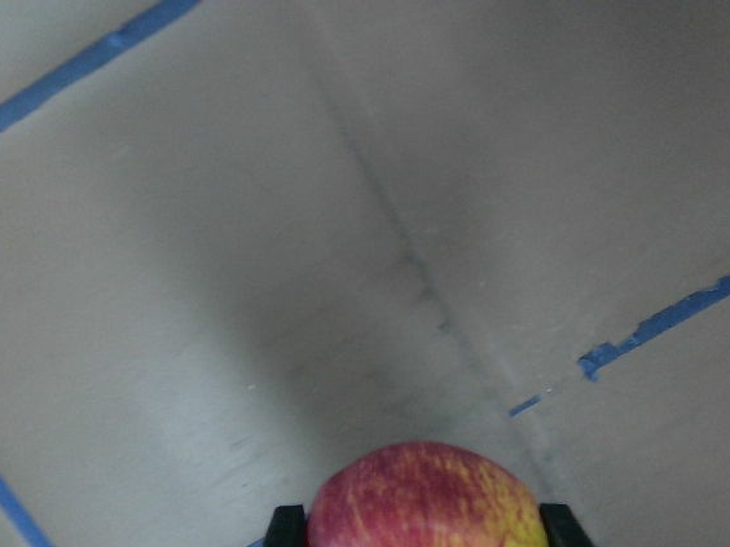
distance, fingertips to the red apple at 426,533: 30mm
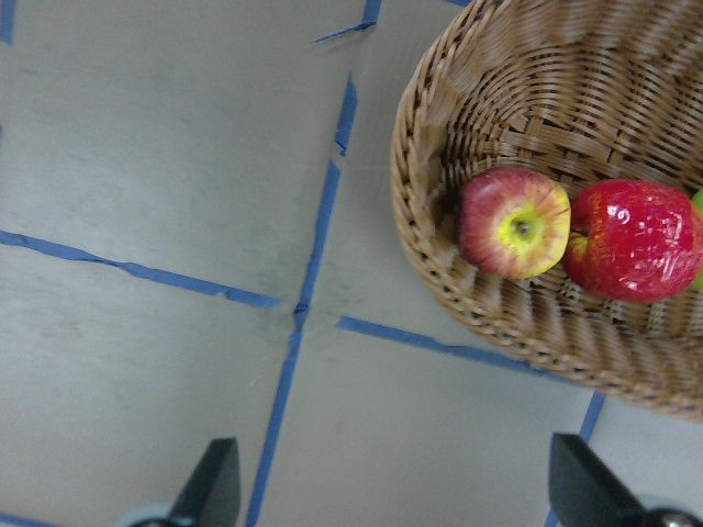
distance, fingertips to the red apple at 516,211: 174mm
